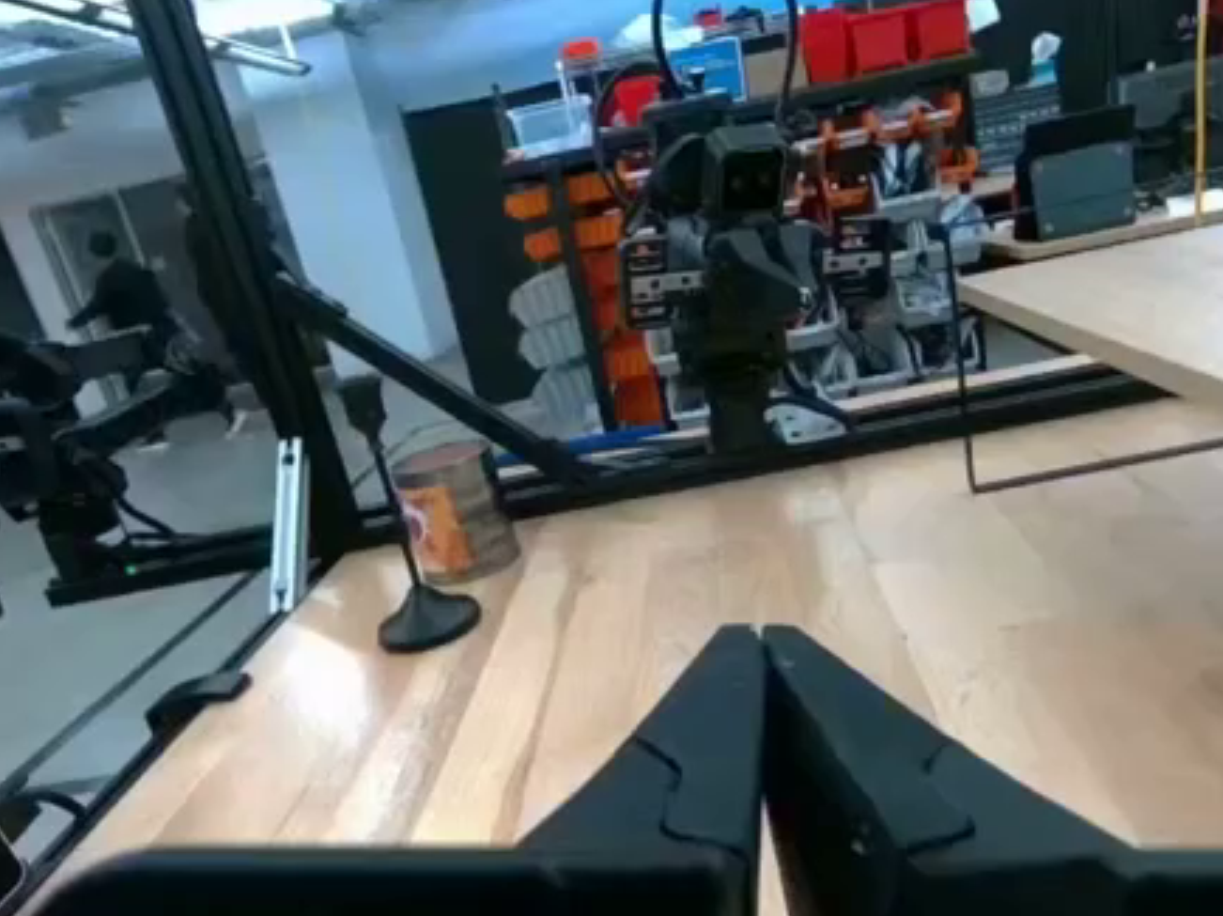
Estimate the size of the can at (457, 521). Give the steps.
Real span: about 10.1 cm
Edge pixels: (435, 446), (475, 578)
Span in pixels = sqrt((475 - 435)^2 + (578 - 446)^2) = 138 px
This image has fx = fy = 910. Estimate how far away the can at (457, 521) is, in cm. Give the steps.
Distance = focal length * real span / span in pixels = 910 * 10.1 / 138 = 66.6 cm
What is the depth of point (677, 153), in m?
0.599
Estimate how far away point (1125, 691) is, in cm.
38.8
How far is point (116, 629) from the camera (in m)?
3.423
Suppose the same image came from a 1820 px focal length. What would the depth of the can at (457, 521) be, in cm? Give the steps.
Distance = focal length * real span / span in pixels = 1820 * 10.1 / 138 = 133.2 cm
